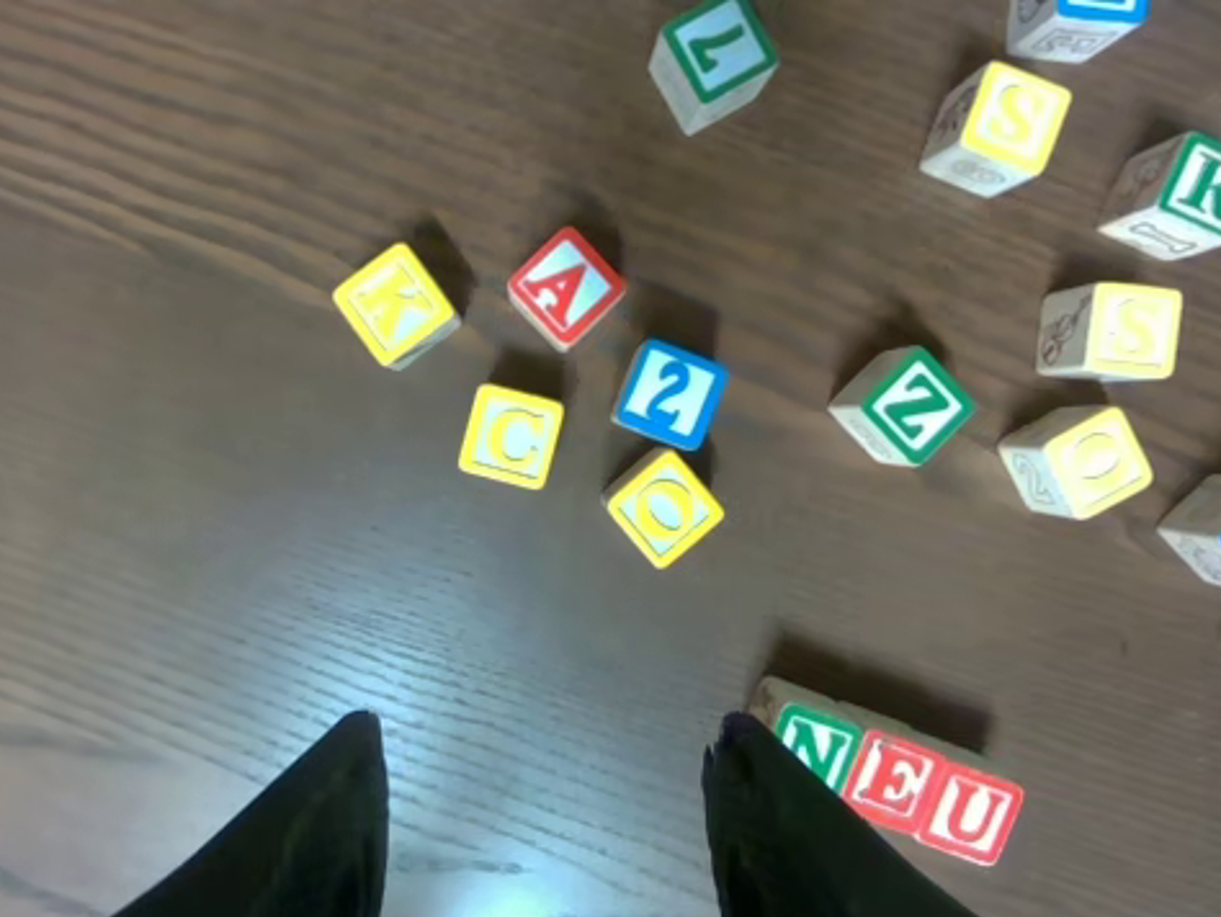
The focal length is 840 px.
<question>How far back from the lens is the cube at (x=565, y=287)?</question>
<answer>27.6cm.</answer>
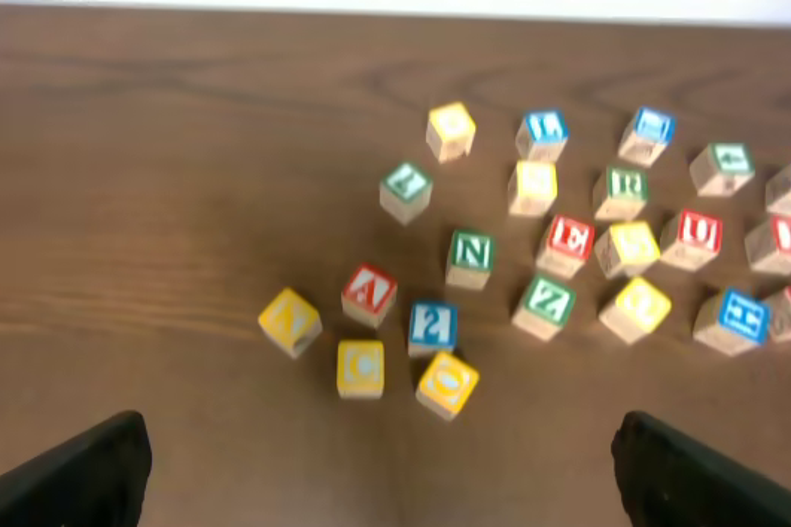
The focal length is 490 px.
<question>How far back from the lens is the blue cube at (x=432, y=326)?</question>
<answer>32.2cm.</answer>
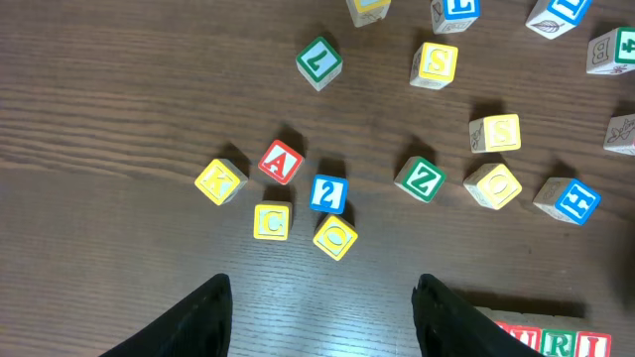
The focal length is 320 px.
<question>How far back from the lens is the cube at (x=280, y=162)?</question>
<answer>27.8cm.</answer>
